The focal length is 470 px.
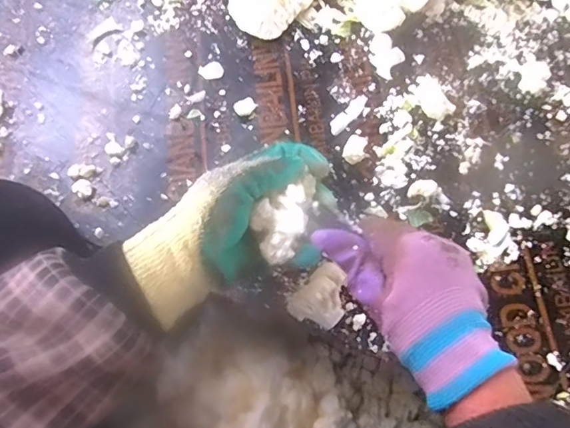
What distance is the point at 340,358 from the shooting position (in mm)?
593

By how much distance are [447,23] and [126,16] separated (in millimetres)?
370

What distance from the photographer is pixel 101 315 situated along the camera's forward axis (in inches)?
11.63

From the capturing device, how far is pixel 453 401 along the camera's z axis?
0.289 meters

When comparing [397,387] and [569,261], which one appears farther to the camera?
[397,387]

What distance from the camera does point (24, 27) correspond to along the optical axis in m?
0.562

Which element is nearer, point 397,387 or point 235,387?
point 235,387

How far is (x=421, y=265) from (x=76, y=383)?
0.774 ft

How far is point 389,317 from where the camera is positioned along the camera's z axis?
1.012ft

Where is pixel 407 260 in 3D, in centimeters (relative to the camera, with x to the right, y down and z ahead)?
(7.8, 3.0, 30.3)

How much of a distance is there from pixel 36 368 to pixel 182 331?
0.330 meters

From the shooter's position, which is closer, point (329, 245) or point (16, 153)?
point (329, 245)

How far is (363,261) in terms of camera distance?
0.327m

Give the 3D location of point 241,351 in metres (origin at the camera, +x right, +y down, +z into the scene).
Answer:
(-0.052, 0.162, 0.562)

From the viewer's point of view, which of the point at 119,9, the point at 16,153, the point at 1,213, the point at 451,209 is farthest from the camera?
the point at 119,9

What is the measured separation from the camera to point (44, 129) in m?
0.509

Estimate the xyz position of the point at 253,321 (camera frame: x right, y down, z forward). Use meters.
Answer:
(-0.039, 0.131, 0.583)

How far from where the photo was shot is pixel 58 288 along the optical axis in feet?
0.962

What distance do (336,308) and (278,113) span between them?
21.6 cm

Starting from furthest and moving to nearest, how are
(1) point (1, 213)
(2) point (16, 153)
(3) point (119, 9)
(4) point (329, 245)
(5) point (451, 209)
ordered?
(3) point (119, 9) → (2) point (16, 153) → (5) point (451, 209) → (1) point (1, 213) → (4) point (329, 245)

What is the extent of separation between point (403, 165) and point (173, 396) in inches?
15.26

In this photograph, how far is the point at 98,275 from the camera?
336 mm

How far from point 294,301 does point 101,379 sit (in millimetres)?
165
